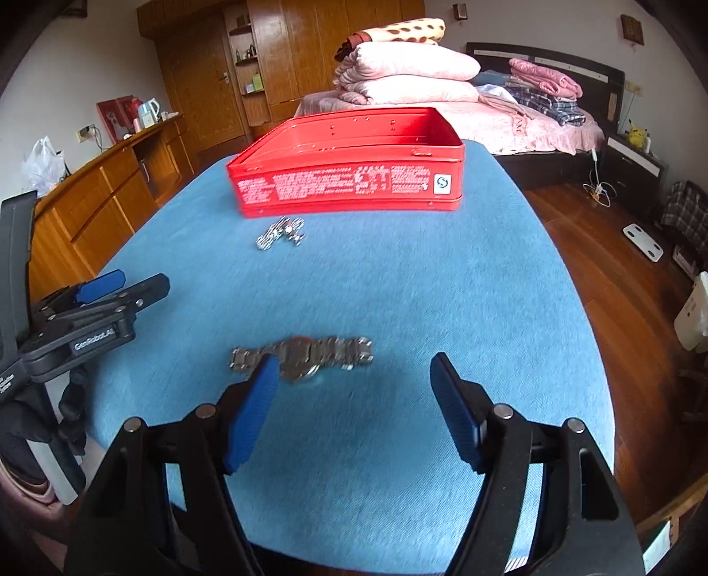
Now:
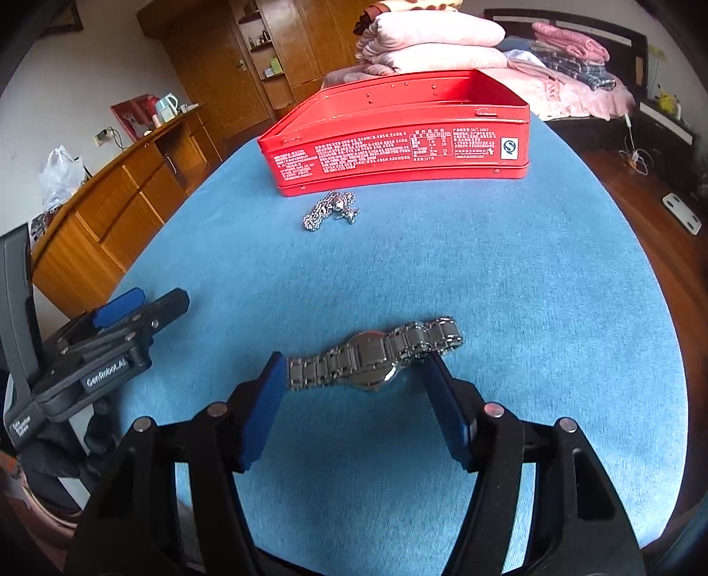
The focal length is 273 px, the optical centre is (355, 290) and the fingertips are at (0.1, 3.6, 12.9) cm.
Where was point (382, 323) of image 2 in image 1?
[309, 328]
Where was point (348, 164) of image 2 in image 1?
[300, 193]
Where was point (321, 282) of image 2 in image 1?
[265, 293]
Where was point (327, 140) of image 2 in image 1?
[284, 171]
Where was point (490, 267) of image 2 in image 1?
[405, 286]
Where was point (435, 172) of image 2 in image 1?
[375, 203]
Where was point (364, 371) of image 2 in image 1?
[291, 368]
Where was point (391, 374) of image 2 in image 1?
[311, 371]
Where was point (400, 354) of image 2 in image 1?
[320, 358]
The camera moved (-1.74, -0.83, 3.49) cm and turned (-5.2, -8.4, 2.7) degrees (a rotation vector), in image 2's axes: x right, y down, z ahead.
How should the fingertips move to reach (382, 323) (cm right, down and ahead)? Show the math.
Same point in image 1: (309, 328)
Lens distortion: small
With the camera's turn undone = (309, 328) rotated by (5.2, 8.4, -2.7) degrees = (351, 304)
Disparity in x = 351 − 382 = -31 px
Pixels from centre = 351 − 355 = -4 px
Depth = (focal length × move right − pixels from centre × move ahead) ÷ disparity = (273 × (-1.74) − (-4) × 3.49) ÷ (-31) = (-475.02 − (-13.96)) ÷ (-31) = -461.06 ÷ (-31) = 14.9 cm
Right of the camera = (x − centre x) × depth ÷ focal length = (382 − 355) × 14.9 ÷ 273 = 1.5 cm
Down from the camera = (y − centre y) × depth ÷ focal length = (323 − 290) × 14.9 ÷ 273 = 1.8 cm
Offset = (right, down, depth) − fingertips = (1.5, 1.8, 14.9) − (0.1, 3.6, 12.9) = (1.4, -1.8, 2.0) cm
If I closed now, would that point be between the fingertips? no
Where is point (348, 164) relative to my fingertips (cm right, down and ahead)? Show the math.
Same point in image 1: (300, 193)
Lens distortion: too large to triangulate
Estimated depth ≈ 22.4 cm
Right of the camera ≈ -0.6 cm
Down from the camera ≈ -11.2 cm
Offset = (right, down, depth) − fingertips = (-0.6, -11.2, 22.4) − (0.1, 3.6, 12.9) = (-0.7, -14.8, 9.5) cm
If I closed now, would that point be between the fingertips? no
